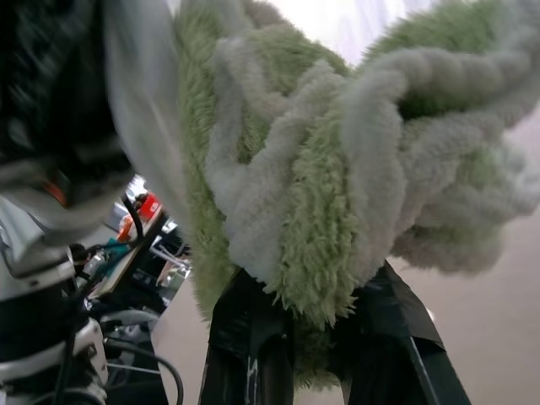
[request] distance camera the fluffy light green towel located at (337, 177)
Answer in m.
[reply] 0.056 meters
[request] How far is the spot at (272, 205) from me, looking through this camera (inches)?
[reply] 2.4 inches
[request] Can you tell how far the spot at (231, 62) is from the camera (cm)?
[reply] 7.6 centimeters
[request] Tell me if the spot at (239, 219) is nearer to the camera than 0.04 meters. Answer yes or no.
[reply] no
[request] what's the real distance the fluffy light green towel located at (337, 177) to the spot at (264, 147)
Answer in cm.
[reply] 1.9 centimeters
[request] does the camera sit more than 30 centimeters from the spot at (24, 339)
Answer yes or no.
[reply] no
